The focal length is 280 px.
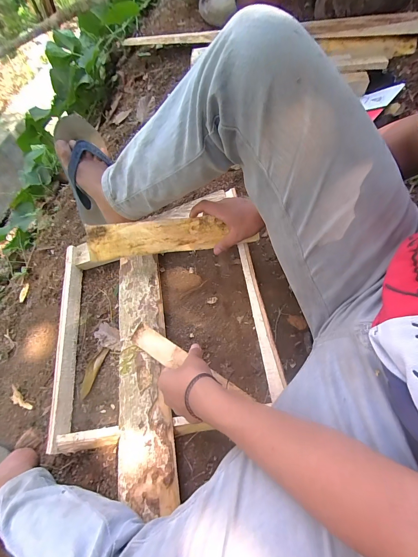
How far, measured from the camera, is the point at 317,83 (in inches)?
10.18

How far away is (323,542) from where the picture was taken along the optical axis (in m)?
0.24

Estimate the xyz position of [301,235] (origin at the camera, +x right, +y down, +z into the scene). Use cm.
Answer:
(11.1, -5.2, 33.1)

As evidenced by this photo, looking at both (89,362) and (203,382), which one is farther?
(89,362)

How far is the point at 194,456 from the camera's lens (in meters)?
0.44

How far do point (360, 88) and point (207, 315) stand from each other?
2.366 ft

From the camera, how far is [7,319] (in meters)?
1.05

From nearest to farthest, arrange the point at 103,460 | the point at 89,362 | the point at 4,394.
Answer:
the point at 103,460
the point at 89,362
the point at 4,394

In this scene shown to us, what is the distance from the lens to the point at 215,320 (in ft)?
1.73

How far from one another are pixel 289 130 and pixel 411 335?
220 millimetres

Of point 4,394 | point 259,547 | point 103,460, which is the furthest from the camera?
point 4,394

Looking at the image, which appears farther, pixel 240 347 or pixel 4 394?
pixel 4 394

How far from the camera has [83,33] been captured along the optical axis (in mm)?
1194

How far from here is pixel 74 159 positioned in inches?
22.30

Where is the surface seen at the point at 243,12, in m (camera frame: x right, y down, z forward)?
(0.032, -0.248, 0.258)

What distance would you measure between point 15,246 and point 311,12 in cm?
167.4

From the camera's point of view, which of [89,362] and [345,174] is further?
[89,362]

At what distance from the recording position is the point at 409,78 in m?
0.74

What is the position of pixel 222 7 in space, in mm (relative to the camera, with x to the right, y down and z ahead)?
(47, -930, 953)

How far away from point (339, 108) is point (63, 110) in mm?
1388

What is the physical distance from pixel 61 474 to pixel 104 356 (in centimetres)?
21.3

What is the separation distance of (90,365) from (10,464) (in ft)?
0.72

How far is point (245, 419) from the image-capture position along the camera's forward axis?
0.29 meters
